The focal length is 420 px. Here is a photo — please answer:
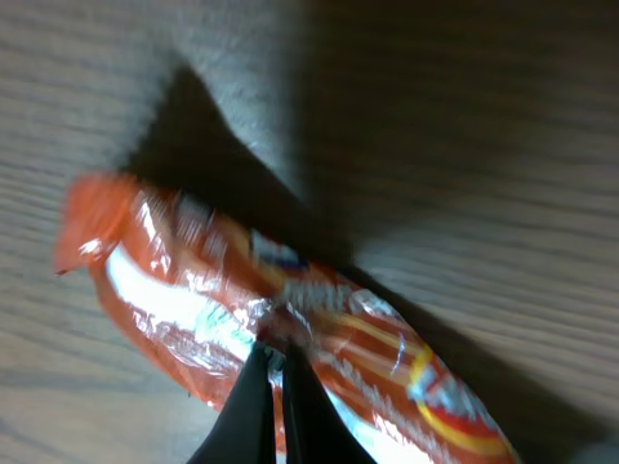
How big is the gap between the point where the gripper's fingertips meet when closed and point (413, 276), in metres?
0.042

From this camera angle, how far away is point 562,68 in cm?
7.5

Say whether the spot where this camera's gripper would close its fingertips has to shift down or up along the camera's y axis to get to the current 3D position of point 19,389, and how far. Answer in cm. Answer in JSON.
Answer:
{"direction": "down", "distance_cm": 2.4}

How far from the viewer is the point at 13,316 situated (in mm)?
122

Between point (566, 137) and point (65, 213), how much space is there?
11.0 cm

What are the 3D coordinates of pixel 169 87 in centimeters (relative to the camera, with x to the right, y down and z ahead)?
(-2.8, -2.9, 8.1)

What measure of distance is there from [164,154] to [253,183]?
2.1 cm

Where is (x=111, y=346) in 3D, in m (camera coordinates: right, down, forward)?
(-0.061, 0.035, 0.124)

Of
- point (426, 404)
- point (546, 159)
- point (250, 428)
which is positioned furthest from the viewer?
point (426, 404)

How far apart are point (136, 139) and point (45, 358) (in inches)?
3.60

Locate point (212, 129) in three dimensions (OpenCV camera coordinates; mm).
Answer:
(-20, -21, 85)

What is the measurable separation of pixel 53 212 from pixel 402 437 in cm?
10.3

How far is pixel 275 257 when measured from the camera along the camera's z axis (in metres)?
0.091

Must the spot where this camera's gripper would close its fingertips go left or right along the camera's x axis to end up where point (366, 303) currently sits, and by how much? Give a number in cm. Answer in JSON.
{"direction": "right", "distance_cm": 2.3}

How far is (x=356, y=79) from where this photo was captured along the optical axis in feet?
0.255

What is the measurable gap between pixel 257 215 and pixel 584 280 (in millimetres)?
72

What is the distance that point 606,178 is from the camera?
8.4 centimetres

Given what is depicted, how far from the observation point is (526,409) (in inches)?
4.69

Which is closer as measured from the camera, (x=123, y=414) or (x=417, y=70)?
(x=417, y=70)

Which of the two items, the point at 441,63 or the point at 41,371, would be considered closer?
the point at 441,63

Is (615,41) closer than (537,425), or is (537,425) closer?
(615,41)

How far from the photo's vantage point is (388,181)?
0.288 feet

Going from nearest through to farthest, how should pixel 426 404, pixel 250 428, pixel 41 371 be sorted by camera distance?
pixel 250 428 < pixel 426 404 < pixel 41 371

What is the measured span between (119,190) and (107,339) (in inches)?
2.30

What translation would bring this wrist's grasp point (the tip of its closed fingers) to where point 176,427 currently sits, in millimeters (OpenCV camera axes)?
(-37, 35, 49)

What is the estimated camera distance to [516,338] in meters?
0.106

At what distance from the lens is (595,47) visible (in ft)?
0.238
